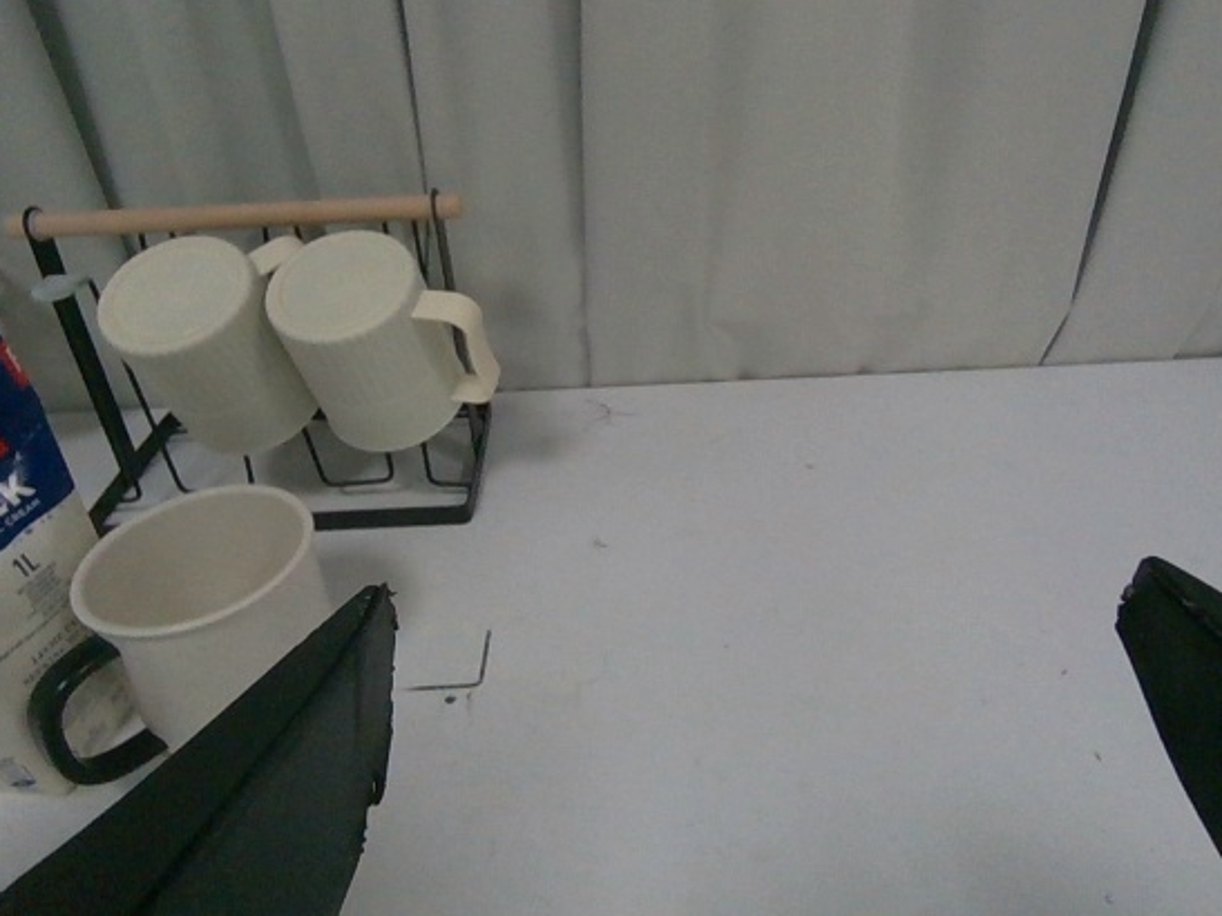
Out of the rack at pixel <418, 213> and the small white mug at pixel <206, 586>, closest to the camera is the small white mug.
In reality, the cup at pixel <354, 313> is 8.4 cm wide.
